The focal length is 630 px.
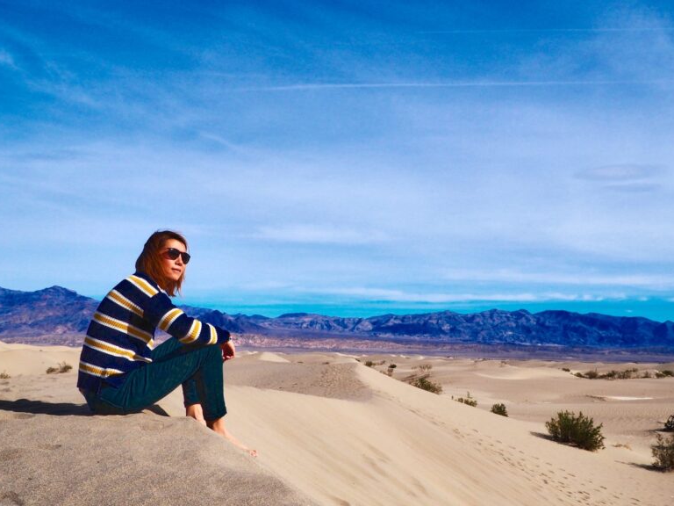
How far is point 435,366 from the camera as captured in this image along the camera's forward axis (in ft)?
129

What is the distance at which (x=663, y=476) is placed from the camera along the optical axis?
445 inches

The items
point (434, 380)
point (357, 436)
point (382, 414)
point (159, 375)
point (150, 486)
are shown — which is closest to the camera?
point (150, 486)

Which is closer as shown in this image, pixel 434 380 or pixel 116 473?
pixel 116 473

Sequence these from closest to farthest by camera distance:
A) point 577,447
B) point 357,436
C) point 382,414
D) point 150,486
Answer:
point 150,486 → point 357,436 → point 382,414 → point 577,447

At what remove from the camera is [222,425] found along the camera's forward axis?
4.84 m

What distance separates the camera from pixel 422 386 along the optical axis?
20.3 meters

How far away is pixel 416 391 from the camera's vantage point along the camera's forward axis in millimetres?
15707

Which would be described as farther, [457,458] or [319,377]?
[319,377]

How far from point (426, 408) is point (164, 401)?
8553 millimetres

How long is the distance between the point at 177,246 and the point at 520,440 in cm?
998

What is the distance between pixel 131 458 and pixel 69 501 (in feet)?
1.76

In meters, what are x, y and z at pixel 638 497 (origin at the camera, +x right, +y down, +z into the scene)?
(4.64, 3.77, 9.57)

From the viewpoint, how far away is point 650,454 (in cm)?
1368

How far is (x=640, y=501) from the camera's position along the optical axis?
30.7ft

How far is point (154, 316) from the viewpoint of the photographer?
4243 millimetres

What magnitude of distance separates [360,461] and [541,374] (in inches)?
1196

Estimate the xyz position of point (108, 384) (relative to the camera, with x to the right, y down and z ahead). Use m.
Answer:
(-1.60, 0.92, 4.45)

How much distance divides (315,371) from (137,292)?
40.6 ft

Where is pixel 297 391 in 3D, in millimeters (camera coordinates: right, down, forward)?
(-882, 3140, 14303)

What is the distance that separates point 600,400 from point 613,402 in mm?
2115

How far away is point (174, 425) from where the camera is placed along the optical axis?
4601mm

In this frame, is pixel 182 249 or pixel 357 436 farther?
pixel 357 436
